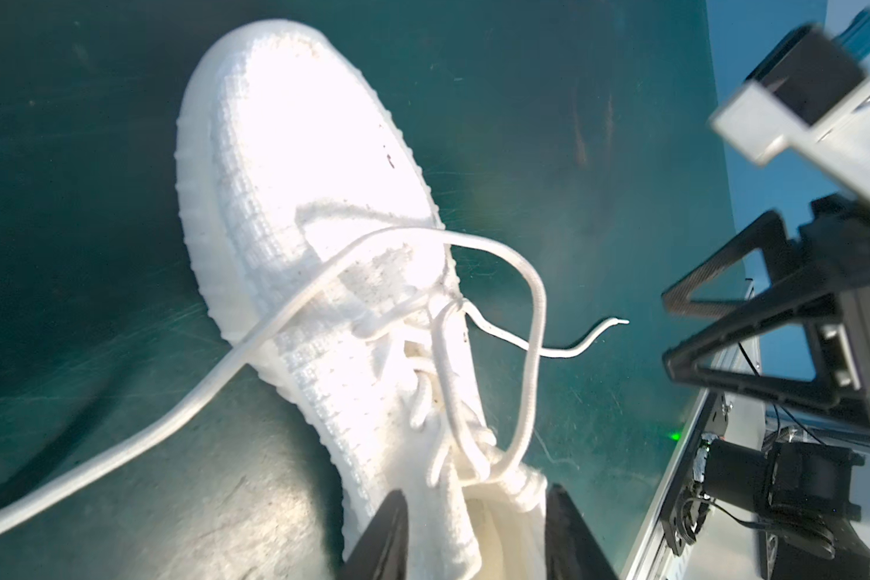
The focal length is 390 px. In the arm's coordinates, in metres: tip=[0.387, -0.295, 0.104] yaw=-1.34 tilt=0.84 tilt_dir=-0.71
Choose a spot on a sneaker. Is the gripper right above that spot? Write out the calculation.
Sneaker: at (298, 174)
Spot straight below the gripper: (372, 438)
Gap right in the picture ≈ -0.020 m
Gap up in the picture ≈ 0.080 m
Picture right, in the arm's axes = (cos(yaw), sin(yaw)) = (cos(-1.34), sin(-1.34)) = (0.229, -0.973)
Picture up, in the arm's axes = (-sin(yaw), cos(yaw)) = (0.973, 0.229)
Move = gap right × picture right + gap up × picture up = -0.020 × (0.229, -0.973) + 0.080 × (0.973, 0.229) = (0.073, 0.038) m
Target = tip + move = (0.387, -0.295) + (0.073, 0.038) = (0.460, -0.257) m
Distance to move = √(0.073² + 0.038²) = 0.082 m
Lined up (within 0.02 m)? 0.082 ≥ 0.02, so no
